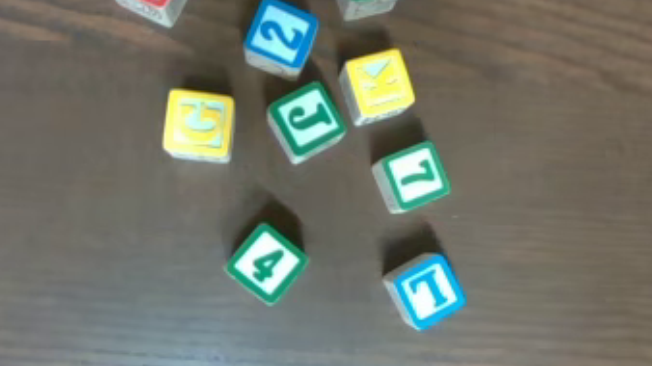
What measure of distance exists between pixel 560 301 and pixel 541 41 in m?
0.158

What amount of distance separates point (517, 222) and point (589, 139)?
0.230 feet

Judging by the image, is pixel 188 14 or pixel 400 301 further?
pixel 188 14

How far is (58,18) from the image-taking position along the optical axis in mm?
346

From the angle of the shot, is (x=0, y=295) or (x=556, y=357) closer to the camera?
(x=0, y=295)

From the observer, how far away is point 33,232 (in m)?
0.335

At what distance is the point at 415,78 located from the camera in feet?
1.181

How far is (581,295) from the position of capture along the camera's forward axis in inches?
14.10

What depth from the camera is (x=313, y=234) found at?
0.347 metres

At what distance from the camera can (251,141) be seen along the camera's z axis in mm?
349

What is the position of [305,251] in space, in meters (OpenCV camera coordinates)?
(-0.010, 0.037, 0.346)

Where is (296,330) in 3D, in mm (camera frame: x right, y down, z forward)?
(-15, 80, 342)

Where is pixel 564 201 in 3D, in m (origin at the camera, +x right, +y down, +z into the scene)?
(0.144, 0.011, 0.362)

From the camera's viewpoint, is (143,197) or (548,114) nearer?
(143,197)

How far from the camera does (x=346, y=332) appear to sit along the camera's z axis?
0.344 m

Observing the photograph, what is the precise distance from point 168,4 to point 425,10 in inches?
5.50

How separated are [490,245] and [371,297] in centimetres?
7.6

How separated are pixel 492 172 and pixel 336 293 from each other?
11.4 centimetres

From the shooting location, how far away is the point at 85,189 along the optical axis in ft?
1.113

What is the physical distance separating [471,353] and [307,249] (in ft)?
0.365

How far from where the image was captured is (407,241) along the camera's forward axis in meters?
0.352
